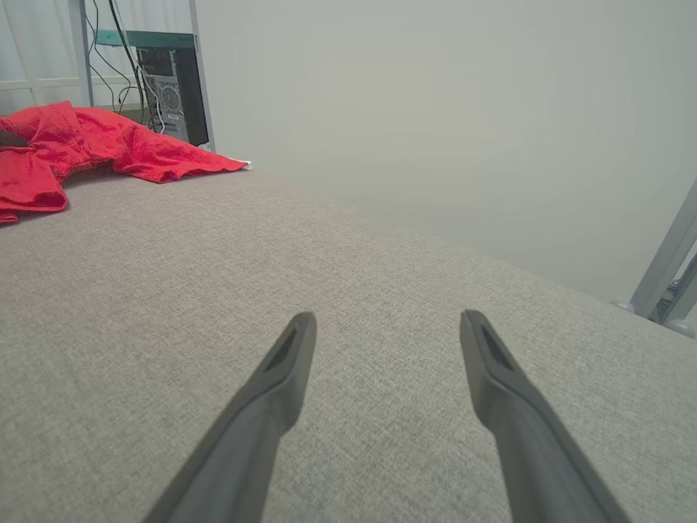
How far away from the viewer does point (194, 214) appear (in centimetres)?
31.2

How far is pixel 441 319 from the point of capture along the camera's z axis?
19.6cm

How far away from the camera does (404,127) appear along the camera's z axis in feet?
1.945

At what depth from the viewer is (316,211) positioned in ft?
1.147

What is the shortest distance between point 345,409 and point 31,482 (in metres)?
0.105

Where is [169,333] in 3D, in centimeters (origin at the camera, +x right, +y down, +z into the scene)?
(-8.5, 3.4, 17.7)

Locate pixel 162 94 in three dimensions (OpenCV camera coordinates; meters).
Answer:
(-0.670, -0.603, 1.411)

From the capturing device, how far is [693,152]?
1.209ft

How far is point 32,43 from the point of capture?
178.2cm

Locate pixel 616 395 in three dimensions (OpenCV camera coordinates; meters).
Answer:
(0.125, 0.062, 0.151)

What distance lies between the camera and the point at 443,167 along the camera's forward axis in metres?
0.571

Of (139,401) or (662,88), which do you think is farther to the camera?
(662,88)

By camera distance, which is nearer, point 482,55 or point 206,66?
point 482,55

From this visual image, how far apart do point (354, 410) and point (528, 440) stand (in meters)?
0.089

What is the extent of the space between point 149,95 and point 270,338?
153.5 cm

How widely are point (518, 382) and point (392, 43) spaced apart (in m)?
0.601

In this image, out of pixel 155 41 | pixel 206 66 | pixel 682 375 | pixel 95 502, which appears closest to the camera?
pixel 95 502

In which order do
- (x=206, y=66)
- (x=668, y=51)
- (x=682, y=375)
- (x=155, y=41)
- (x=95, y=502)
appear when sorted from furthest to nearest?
(x=155, y=41) > (x=206, y=66) > (x=668, y=51) > (x=682, y=375) > (x=95, y=502)

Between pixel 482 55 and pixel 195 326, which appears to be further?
pixel 482 55

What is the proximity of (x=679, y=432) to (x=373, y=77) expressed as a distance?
0.601 m

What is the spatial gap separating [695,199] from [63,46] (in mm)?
2508

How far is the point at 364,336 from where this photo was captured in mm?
179

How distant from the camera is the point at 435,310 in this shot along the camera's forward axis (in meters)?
0.204
